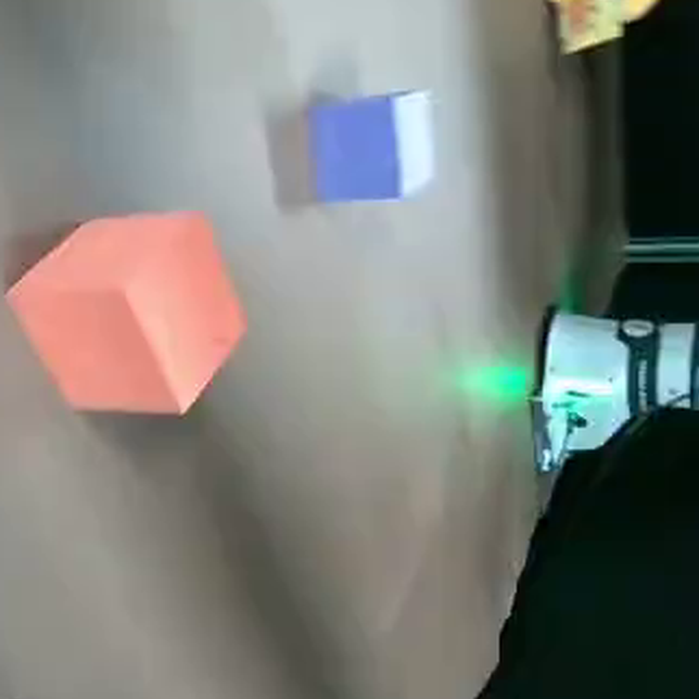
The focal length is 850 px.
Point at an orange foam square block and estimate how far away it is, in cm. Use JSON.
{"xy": [131, 315], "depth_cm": 31.5}
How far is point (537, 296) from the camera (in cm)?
110.6
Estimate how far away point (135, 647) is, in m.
0.423
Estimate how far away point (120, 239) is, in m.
0.342
